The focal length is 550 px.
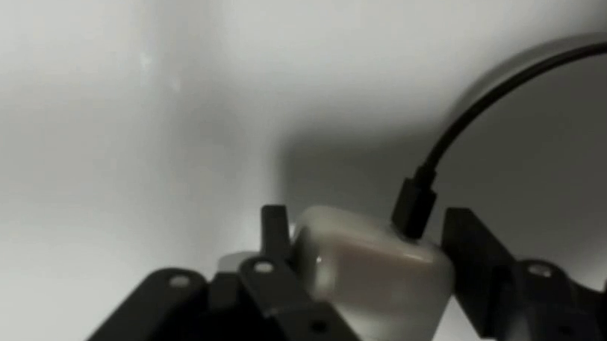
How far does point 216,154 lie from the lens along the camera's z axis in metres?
0.187

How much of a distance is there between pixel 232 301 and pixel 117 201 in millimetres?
84

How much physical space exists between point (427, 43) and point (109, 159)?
0.373 feet

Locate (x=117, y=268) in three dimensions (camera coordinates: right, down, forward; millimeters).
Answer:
(-67, 36, 193)

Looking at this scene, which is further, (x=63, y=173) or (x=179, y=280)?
(x=63, y=173)

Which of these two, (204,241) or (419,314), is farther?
(204,241)

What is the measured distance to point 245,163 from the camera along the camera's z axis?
19.0 centimetres

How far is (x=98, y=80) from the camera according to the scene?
17.1 cm

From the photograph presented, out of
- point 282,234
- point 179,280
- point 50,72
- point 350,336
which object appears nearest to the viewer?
point 350,336

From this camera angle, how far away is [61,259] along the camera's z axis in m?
0.188

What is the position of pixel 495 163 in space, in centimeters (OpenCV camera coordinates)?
(7.1, -0.3, 20.7)

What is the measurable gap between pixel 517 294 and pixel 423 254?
0.132ft

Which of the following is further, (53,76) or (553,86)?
(553,86)

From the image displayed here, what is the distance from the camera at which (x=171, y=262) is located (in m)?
0.196

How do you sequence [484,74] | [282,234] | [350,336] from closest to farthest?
1. [350,336]
2. [282,234]
3. [484,74]

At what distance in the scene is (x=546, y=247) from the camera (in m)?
0.224

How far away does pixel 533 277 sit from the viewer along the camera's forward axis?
0.409 feet

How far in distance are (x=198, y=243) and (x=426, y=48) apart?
0.105 meters

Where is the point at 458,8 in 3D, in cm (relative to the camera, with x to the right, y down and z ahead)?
(5.1, -5.4, 18.6)

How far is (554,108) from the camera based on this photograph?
20.4 centimetres

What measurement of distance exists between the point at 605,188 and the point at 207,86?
15.9 centimetres

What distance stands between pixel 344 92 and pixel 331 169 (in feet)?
0.091

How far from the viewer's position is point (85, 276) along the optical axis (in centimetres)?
19.2
